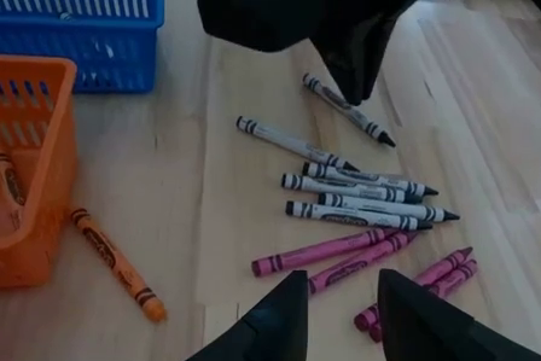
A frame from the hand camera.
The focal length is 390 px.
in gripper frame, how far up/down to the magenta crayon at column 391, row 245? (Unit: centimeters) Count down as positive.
4.1
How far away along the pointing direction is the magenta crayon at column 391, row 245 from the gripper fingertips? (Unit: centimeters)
11.5
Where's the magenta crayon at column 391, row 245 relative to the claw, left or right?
right
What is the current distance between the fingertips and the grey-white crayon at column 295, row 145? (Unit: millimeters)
172
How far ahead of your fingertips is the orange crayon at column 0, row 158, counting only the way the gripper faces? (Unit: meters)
0.117
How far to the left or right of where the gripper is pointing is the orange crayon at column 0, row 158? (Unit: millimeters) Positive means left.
179
